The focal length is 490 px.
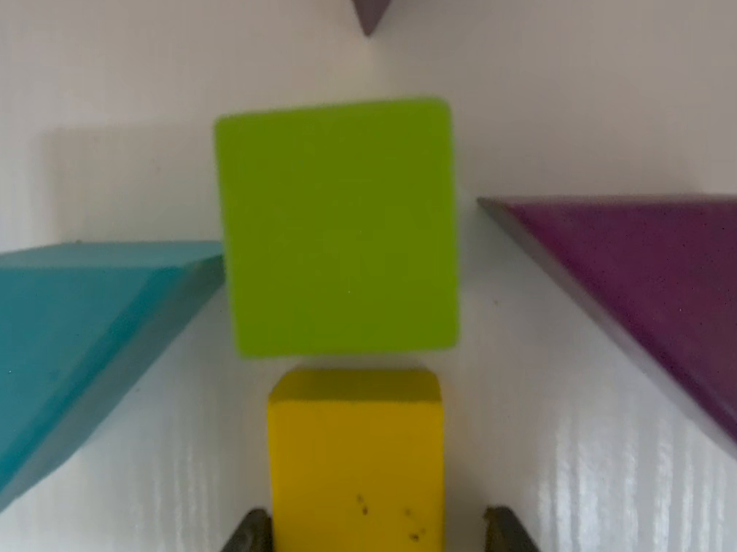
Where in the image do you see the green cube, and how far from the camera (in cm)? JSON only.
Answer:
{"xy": [336, 226], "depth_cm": 6.7}

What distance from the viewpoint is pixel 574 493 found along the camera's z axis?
0.330 feet

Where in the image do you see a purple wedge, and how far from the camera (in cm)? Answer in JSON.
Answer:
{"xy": [684, 317], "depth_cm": 6.6}

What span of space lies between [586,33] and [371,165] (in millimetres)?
53

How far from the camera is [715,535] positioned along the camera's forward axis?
100 millimetres

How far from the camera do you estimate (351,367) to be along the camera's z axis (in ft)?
0.325

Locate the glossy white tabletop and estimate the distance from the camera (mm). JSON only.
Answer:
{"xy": [607, 478], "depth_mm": 100}

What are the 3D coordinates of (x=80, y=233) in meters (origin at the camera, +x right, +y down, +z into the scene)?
(-0.058, -0.008, 0.099)

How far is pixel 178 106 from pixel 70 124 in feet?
0.073

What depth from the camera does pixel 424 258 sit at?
0.067 meters

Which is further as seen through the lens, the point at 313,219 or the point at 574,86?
the point at 574,86

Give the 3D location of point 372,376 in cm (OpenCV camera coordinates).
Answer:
(0.1, 1.8, 9.4)

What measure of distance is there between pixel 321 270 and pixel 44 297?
0.041 metres

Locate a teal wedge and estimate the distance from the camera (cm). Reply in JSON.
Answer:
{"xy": [41, 363], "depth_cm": 7.3}

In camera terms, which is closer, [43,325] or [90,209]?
[43,325]

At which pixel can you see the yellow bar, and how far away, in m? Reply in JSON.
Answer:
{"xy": [356, 461], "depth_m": 0.085}

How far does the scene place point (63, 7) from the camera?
9.3 cm

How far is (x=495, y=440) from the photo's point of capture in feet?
0.329

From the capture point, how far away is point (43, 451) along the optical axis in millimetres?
79

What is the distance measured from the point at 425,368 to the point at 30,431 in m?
0.067

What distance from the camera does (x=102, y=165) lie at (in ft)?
0.318
